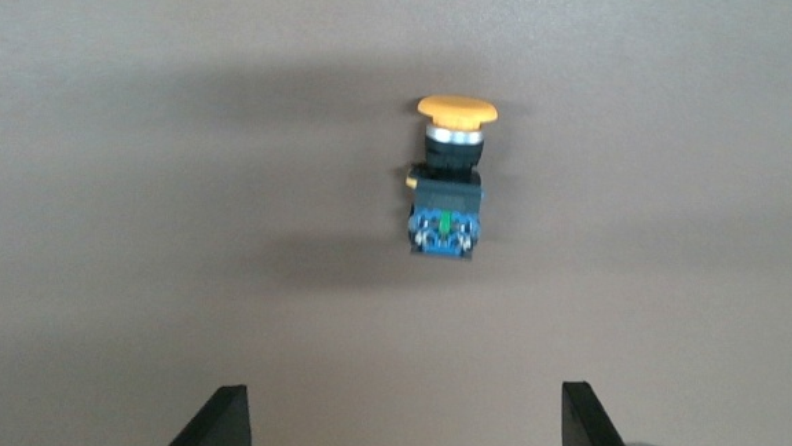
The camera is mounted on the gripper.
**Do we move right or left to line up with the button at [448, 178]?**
Right for the button at [448, 178].

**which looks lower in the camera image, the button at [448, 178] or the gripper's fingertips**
The gripper's fingertips are lower in the camera image.

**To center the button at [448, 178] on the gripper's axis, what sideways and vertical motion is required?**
Move 1.6 cm to the right and 5.8 cm up.

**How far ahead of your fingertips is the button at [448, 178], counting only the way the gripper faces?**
I'd say 11.0 cm.

